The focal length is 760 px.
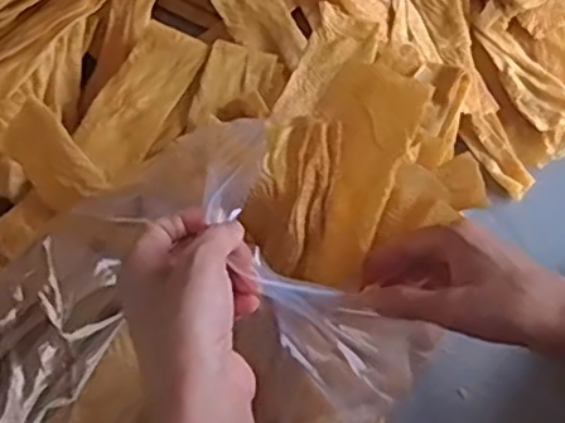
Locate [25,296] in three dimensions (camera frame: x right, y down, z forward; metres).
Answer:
(-0.194, 0.063, 0.605)

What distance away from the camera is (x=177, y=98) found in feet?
2.65

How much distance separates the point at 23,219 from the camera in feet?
2.38

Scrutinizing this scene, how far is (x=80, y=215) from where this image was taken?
58.8cm

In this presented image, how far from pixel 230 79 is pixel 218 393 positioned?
0.51m

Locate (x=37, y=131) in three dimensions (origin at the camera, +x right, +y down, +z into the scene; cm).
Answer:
(-22.6, -7.6, 71.9)

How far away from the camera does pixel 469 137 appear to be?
32.21 inches

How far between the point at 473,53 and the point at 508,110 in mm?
79

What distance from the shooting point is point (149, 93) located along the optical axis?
2.633 ft

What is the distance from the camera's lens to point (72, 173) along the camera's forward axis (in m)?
0.71

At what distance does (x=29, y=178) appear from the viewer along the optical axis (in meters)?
0.75

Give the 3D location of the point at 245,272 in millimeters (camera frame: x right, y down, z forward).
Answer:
(-19, 31, 413)

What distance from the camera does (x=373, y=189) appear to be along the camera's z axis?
19.31 inches

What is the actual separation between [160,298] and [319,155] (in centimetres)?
16.7

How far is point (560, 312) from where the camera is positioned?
1.289ft
